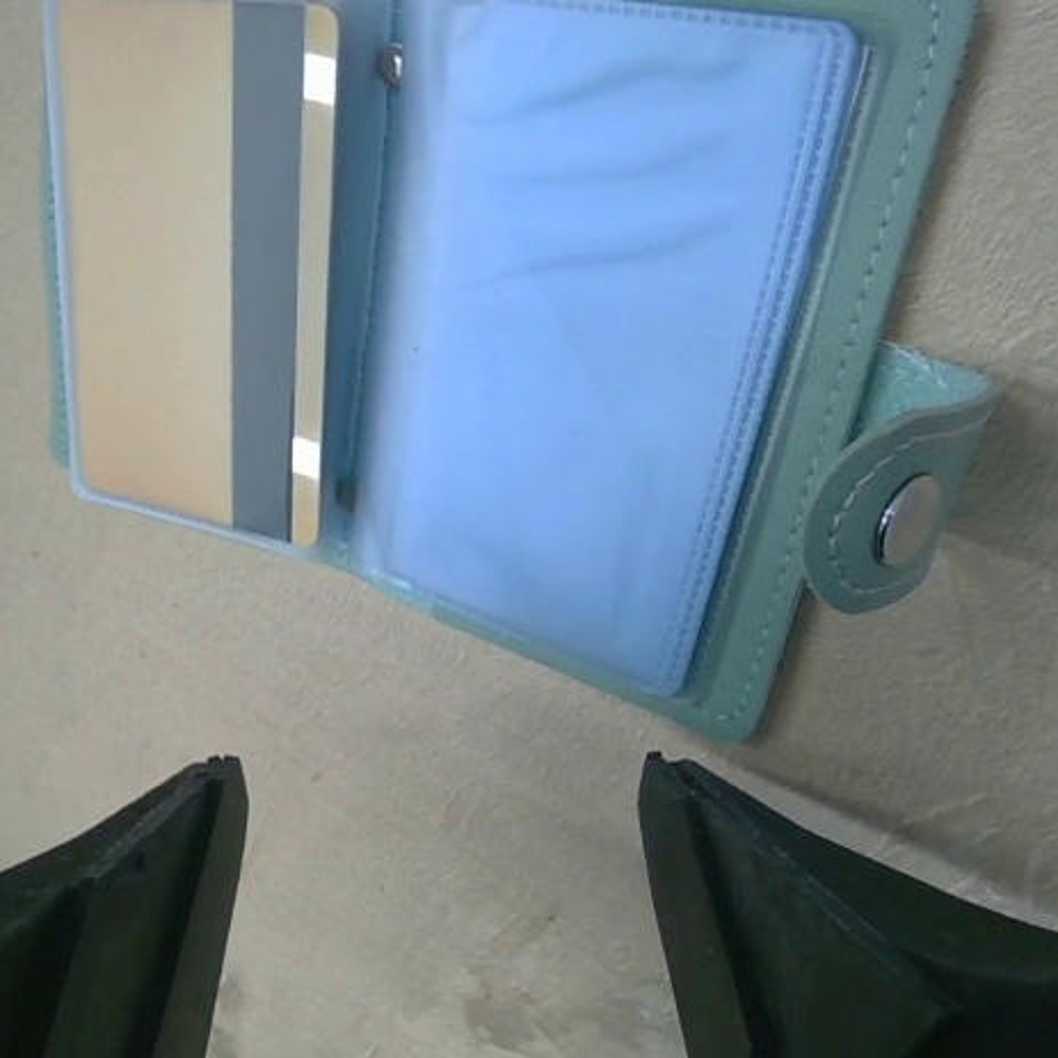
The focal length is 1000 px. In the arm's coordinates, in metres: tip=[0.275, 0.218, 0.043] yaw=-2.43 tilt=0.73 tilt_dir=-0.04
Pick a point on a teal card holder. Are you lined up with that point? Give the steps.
Teal card holder: at (622, 439)
Going straight down, the gripper lands at: (554, 718)
Error right in the picture: about 0.016 m
Error up in the picture: about 0.052 m
Picture right, in the arm's axes = (cos(yaw), sin(yaw)) = (cos(-2.43), sin(-2.43)) = (-0.757, -0.653)
Picture up, in the arm's axes = (-sin(yaw), cos(yaw)) = (0.653, -0.757)
Move = error right * picture right + error up * picture up = 0.016 * (-0.757, -0.653) + 0.052 * (0.653, -0.757) = (0.022, -0.050) m
New position = tip + move = (0.275, 0.218) + (0.022, -0.050) = (0.297, 0.168) m
Distance to move = sqrt(0.022^2 + (-0.050)^2) = 0.055 m
Lined up (within 0.02 m)? 0.055 >= 0.02, so no
